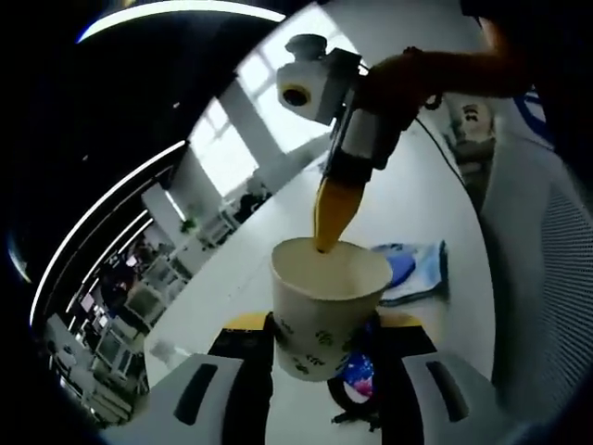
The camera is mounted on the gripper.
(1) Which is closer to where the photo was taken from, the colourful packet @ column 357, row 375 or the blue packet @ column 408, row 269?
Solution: The colourful packet is the nearer one.
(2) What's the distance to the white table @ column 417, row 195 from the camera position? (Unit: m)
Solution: About 0.451 metres from the camera.
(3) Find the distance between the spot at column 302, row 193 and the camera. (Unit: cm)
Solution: Approximately 103.0 centimetres.
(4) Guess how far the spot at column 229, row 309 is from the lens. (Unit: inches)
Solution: It's 18.6 inches away.
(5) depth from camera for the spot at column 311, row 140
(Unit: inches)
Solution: The spot at column 311, row 140 sits about 99.3 inches away.
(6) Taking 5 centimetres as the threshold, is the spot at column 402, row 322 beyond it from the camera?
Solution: Yes.
